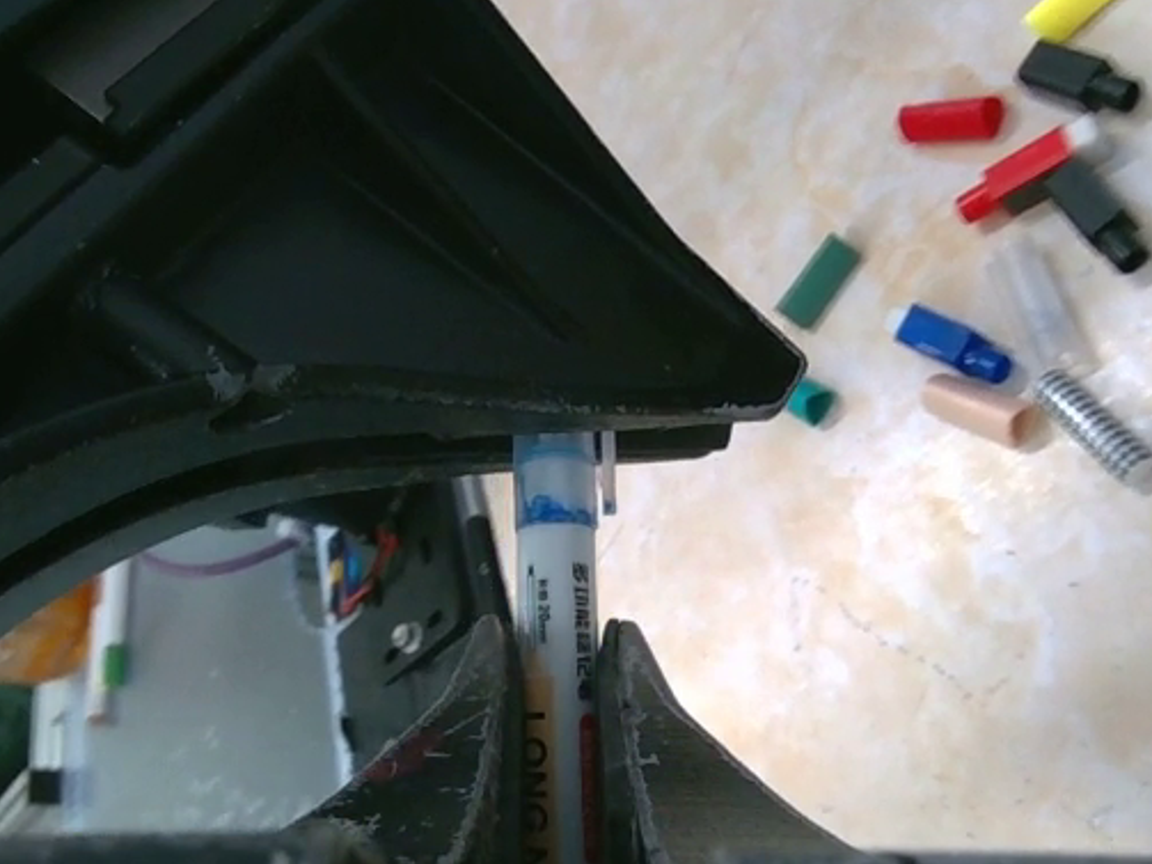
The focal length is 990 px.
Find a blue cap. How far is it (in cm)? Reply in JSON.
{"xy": [926, 331], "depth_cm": 28.1}
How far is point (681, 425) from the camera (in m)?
0.144
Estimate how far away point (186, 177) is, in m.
0.110
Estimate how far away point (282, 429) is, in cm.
11.8
